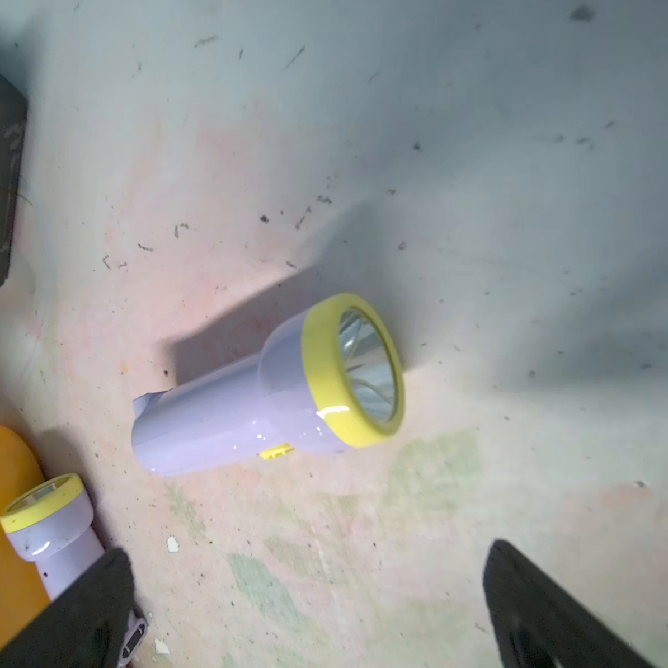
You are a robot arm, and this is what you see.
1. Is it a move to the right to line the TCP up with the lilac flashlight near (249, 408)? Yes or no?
no
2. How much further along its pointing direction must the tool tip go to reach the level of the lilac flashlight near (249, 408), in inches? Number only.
1.8
